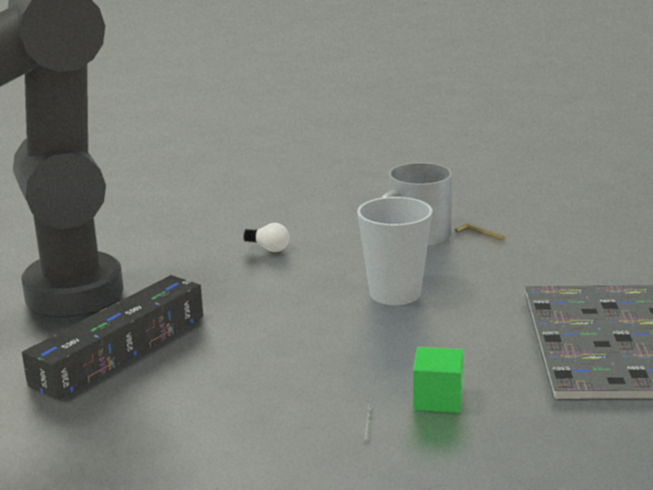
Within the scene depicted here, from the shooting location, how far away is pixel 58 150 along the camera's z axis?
1.16m

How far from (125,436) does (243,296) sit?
28.8cm

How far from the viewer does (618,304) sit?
1.18 m

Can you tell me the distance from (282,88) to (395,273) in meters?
0.89

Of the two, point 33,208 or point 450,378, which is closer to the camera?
point 450,378

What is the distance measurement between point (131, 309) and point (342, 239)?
1.106ft

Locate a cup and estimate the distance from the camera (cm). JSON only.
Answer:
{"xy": [394, 247], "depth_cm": 117.7}

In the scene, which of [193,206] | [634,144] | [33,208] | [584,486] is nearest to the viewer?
[584,486]

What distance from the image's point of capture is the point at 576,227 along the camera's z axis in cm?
139.5

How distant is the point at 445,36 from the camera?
7.691 ft

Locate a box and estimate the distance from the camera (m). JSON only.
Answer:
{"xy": [111, 336], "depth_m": 1.094}

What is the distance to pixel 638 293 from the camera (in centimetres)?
119.8

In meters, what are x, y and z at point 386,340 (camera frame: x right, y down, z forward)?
(0.062, 0.098, 1.143)

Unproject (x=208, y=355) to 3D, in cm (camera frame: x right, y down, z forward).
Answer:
(-12.0, 11.3, 112.5)

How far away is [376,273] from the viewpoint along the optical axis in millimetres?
1203

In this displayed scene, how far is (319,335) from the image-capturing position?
1.16 meters

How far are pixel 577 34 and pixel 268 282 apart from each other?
4.250 ft

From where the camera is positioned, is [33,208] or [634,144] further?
[634,144]

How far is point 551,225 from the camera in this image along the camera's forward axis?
4.601ft
